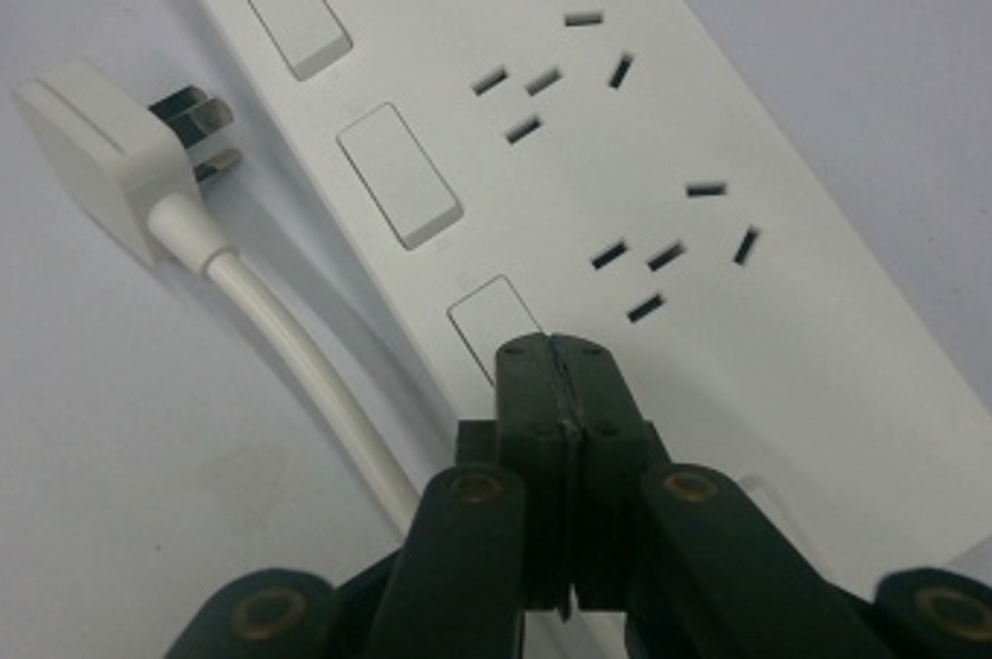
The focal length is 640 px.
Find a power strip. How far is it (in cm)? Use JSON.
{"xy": [567, 185], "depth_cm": 12.7}
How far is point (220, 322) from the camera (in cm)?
15.6
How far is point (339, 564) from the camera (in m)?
0.148
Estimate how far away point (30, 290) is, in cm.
16.1
